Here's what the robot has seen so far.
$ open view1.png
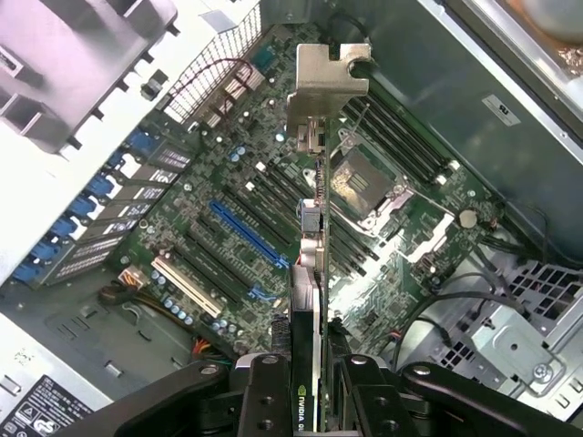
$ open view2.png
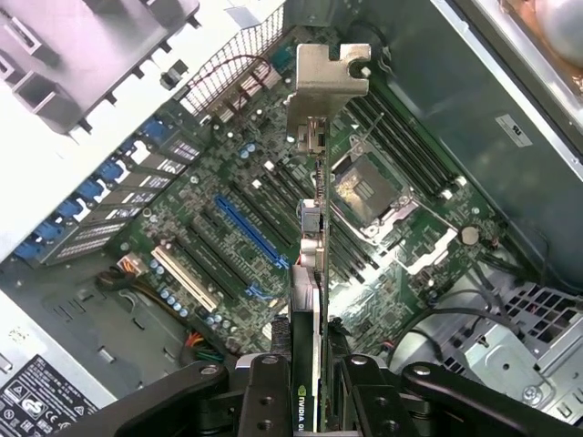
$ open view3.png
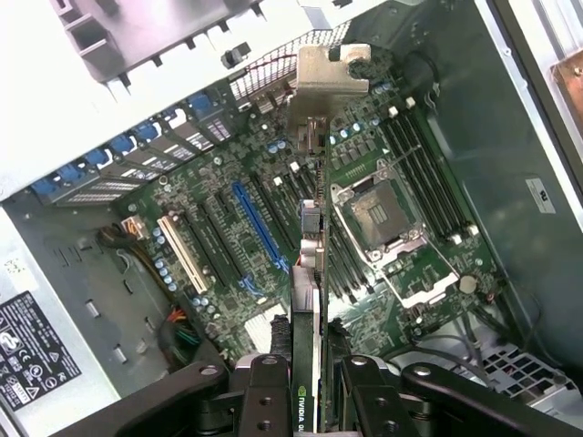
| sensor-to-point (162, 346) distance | 0.310 m |
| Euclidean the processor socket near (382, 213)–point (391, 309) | 0.105 m |
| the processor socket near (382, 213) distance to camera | 0.377 m |
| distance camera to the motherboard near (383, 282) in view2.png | 0.382 m |
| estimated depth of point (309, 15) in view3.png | 0.219 m |
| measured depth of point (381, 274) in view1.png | 0.382 m |
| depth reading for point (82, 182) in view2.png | 0.219 m |
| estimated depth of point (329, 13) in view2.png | 0.293 m |
